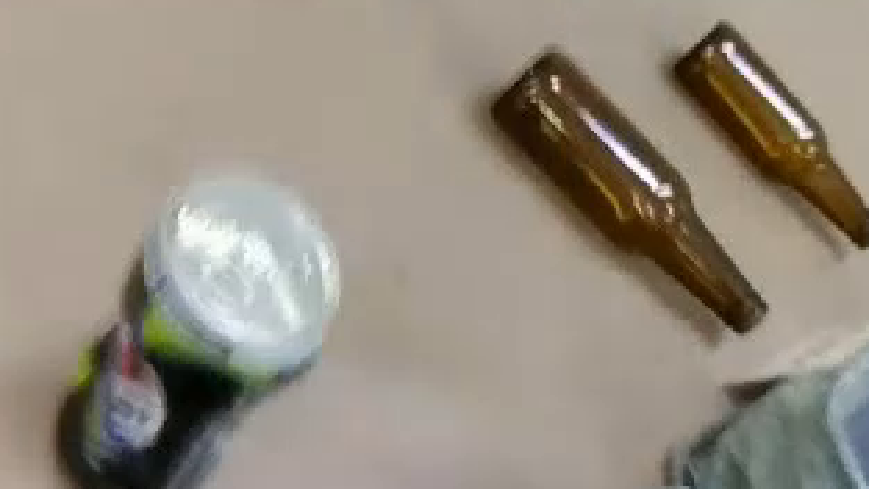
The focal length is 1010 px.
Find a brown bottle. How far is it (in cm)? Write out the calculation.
Pixel: (553, 112)
Endpoints: (519, 77), (760, 319)
Apparent span = sqrt((760 - 519)**2 + (319 - 77)**2) = 342 px
Real span ~ 19.2 cm
Distance from the camera = focal length * real span / apparent span = 1010 * 19.2 / 342 = 56.7 cm
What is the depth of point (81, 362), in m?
0.335
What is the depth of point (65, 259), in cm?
36.6
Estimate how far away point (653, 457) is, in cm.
50.2
